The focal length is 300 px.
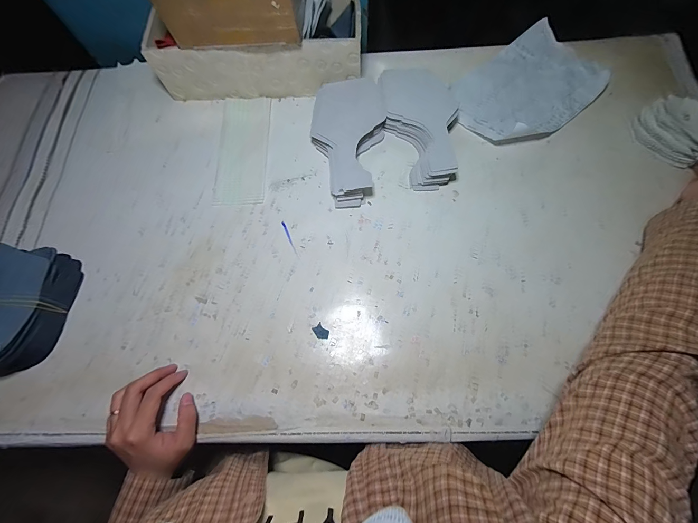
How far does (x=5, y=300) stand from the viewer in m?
0.361

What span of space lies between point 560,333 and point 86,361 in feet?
1.935

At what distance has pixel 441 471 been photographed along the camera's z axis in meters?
0.230

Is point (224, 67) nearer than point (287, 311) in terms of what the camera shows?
No

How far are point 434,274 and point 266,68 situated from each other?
15.95 inches

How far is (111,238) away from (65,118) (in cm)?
27.3

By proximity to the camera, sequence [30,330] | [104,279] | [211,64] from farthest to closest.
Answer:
1. [211,64]
2. [104,279]
3. [30,330]

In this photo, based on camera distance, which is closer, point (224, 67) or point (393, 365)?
point (393, 365)

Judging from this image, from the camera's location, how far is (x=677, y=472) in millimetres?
196

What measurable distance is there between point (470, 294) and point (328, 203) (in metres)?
0.232

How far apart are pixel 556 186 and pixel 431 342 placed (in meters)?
0.299

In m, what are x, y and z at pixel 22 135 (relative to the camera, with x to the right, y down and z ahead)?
(-0.550, -0.212, 0.513)

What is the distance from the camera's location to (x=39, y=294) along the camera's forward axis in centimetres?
36.3

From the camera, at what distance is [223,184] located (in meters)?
0.466

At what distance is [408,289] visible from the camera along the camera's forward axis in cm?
39.8

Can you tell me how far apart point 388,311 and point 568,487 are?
0.747 feet

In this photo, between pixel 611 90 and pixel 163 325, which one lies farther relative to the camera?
pixel 611 90

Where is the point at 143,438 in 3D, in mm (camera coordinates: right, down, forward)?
(-212, 183, 315)

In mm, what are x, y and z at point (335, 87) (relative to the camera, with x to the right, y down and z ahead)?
(-22, -276, 483)

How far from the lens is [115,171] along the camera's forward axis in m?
0.482

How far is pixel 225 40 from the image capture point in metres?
0.427

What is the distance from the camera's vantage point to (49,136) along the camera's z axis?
515 millimetres

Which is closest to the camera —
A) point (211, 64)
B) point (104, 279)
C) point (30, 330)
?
point (30, 330)
